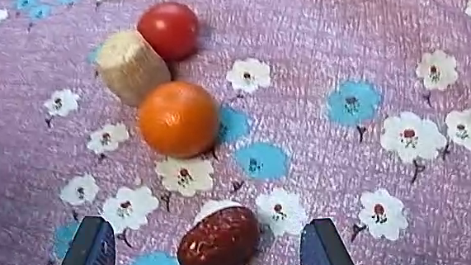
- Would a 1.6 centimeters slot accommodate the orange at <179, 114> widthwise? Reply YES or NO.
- NO
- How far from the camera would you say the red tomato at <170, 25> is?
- Estimated at 25.0 centimeters.
